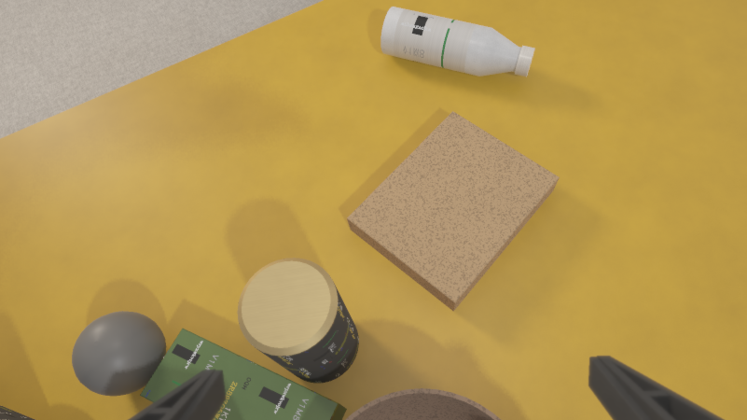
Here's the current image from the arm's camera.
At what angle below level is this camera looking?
about 62°
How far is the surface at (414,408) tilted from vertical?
about 13°
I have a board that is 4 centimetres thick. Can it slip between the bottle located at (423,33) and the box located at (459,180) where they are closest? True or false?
true
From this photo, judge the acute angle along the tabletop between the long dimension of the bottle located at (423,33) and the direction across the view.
about 22°
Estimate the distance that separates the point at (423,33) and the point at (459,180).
about 17 centimetres
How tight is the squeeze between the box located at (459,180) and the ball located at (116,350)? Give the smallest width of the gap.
about 18 centimetres
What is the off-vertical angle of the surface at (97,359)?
about 68°
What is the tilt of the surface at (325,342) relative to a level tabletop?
about 89°
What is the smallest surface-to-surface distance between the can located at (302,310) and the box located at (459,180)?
about 6 centimetres
